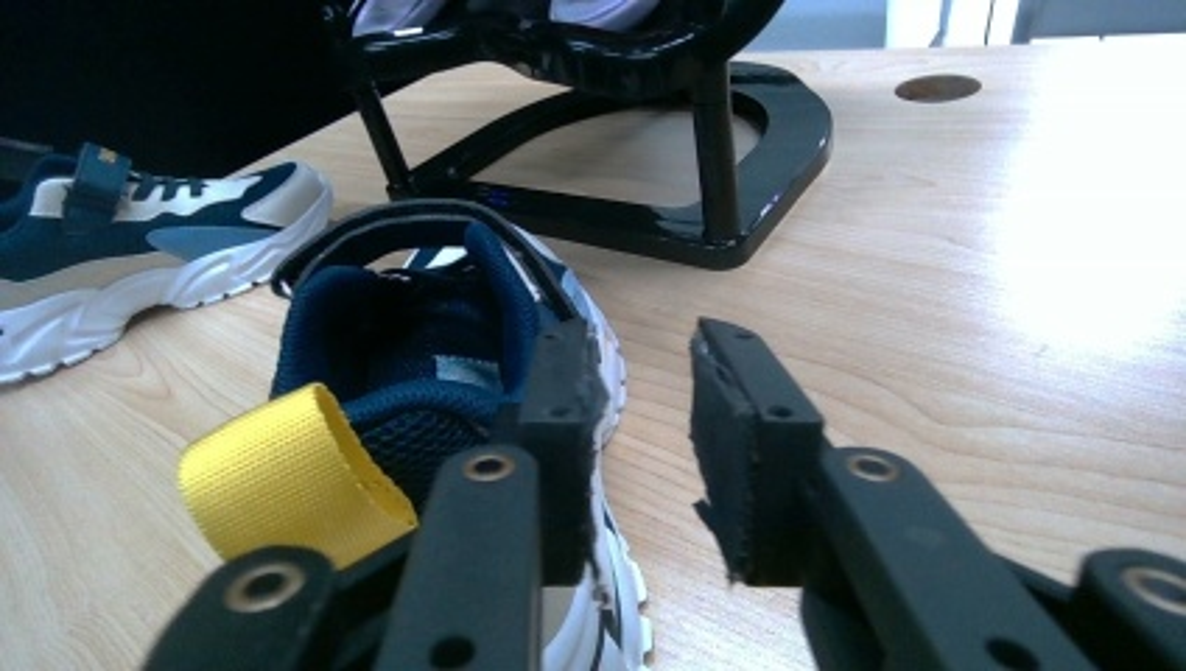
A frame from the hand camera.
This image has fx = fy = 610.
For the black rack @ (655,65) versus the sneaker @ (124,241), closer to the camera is the black rack.
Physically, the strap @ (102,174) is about 5 centimeters in length.
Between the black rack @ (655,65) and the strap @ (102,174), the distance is 30 centimeters.
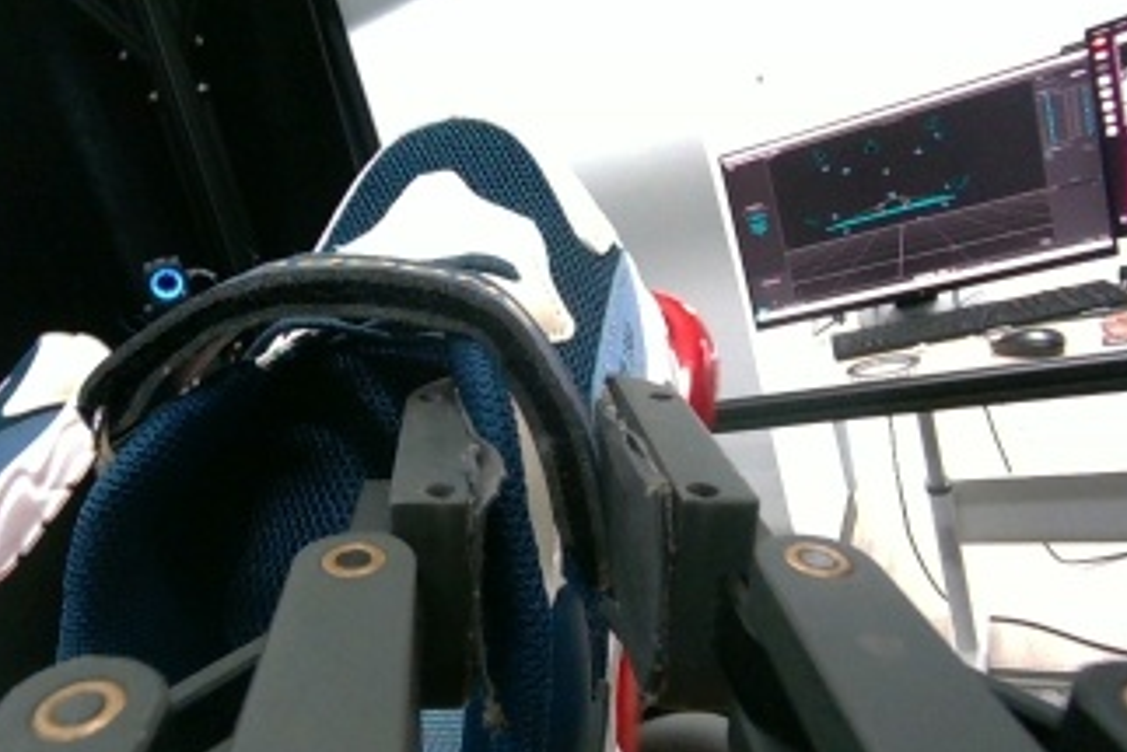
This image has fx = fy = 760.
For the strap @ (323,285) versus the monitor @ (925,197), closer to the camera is the strap.
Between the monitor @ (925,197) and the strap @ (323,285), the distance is 161 centimeters.
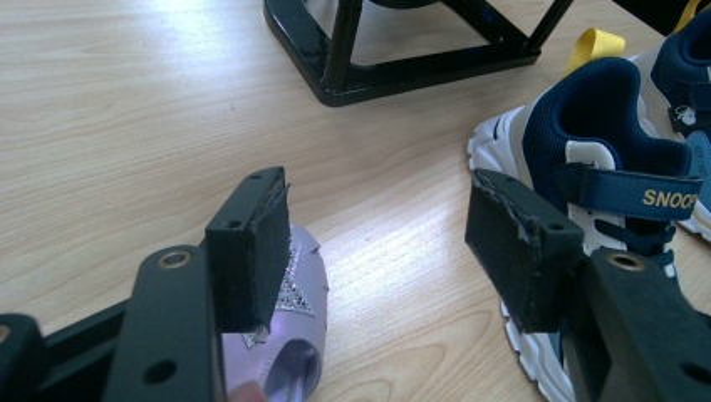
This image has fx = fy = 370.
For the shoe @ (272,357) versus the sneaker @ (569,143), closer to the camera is the shoe.
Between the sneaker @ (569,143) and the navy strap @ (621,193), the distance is 4 centimeters.
